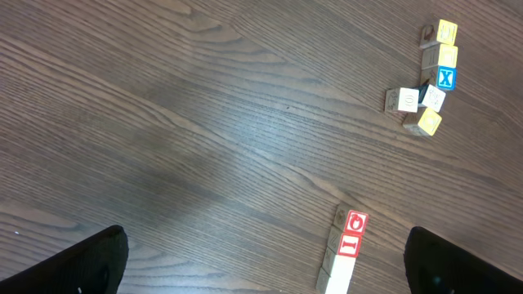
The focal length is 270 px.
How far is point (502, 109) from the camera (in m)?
0.430
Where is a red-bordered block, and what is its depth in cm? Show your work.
Location: (358, 217)
Edges: (352, 233), (359, 212)
Apparent size = √((359 - 352)² + (233 - 212)²) = 22 px
Actual size ≈ 2.9 cm
Depth = focal length · actual size / apparent size = 270 · 2.9 / 22 = 35.6 cm
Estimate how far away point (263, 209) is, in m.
0.349
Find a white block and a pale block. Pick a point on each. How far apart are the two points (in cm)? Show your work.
White block: at (402, 96), depth ≈ 35.1 cm
Pale block: at (438, 33), depth ≈ 35.9 cm
Difference across the image ≈ 10.4 cm
Depth difference = 35.9 - 35.1 = 0.8 cm
Straight-line distance = √(difference across the image² + depth difference²) = √(10.4² + 0.8²) = 10.4 cm
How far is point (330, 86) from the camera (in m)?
0.361
